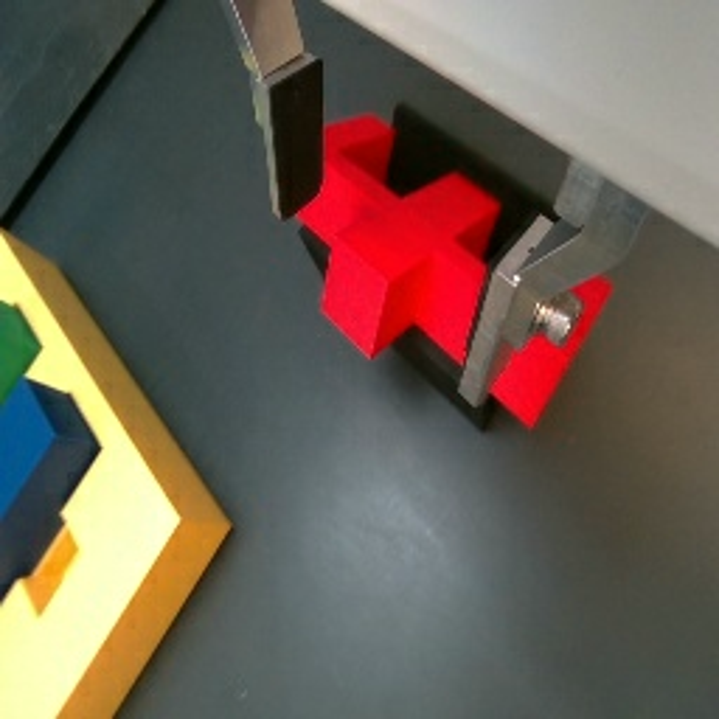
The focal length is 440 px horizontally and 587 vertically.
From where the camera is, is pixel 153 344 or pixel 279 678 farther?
pixel 153 344

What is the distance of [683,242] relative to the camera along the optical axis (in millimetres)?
232

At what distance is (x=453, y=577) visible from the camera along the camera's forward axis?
0.740 feet

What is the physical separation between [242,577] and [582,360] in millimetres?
210

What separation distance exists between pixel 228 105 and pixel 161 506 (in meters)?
0.24

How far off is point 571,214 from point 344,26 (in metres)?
0.29

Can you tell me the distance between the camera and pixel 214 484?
273 millimetres

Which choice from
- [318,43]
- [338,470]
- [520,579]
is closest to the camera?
[520,579]

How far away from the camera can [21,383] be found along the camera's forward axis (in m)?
0.23

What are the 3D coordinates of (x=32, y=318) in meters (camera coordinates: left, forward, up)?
(0.200, 0.273, 0.021)

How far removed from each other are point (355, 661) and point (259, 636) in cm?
5.6

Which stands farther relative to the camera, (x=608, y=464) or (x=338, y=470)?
(x=338, y=470)

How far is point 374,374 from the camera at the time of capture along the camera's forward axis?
0.859 ft

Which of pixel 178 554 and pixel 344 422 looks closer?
pixel 178 554

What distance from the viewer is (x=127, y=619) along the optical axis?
8.58 inches

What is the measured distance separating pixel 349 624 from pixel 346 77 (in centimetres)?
27.5

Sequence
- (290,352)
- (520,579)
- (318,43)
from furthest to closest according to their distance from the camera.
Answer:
(318,43) → (290,352) → (520,579)

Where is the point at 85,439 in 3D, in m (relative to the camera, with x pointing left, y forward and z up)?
(0.140, 0.230, -0.030)

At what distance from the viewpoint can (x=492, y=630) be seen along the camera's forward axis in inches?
8.47

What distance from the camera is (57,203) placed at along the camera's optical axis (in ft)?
1.22

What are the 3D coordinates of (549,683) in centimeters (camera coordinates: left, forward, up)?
(-9.3, 20.4, -11.3)

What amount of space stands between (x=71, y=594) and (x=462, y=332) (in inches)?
8.50

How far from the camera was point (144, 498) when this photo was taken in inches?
8.74
